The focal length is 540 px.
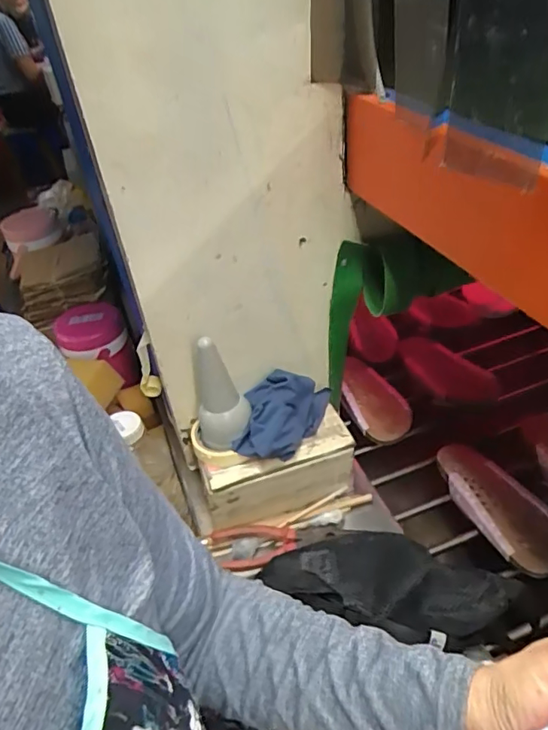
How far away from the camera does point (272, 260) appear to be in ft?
2.091

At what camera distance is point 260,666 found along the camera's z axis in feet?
1.087

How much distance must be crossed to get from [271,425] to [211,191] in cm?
28.3

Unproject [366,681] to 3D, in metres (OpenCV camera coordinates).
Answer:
(0.050, 0.171, 0.292)

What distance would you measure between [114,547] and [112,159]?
1.279 ft

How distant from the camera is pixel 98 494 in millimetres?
237

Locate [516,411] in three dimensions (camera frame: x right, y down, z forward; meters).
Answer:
(0.396, 0.076, 0.888)

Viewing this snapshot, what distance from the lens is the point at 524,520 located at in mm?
691

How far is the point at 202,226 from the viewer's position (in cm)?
57.6

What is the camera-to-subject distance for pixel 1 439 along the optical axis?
212 millimetres

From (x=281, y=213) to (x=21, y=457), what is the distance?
0.452m

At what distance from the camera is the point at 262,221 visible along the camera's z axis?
0.603 meters

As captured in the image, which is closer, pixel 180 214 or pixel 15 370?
pixel 15 370

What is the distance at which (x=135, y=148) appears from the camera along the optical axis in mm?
510

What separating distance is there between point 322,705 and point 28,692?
0.588 feet

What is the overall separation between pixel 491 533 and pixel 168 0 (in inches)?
26.42

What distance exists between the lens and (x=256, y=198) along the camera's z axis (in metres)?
0.581

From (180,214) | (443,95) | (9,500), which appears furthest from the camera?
(180,214)

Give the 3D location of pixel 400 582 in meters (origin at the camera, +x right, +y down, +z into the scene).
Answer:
(0.129, 0.220, 0.550)

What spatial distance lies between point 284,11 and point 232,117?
9.9 cm

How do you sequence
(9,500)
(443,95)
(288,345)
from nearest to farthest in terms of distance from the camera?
(9,500) < (443,95) < (288,345)

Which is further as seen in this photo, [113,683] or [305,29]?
[305,29]

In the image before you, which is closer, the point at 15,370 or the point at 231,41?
the point at 15,370
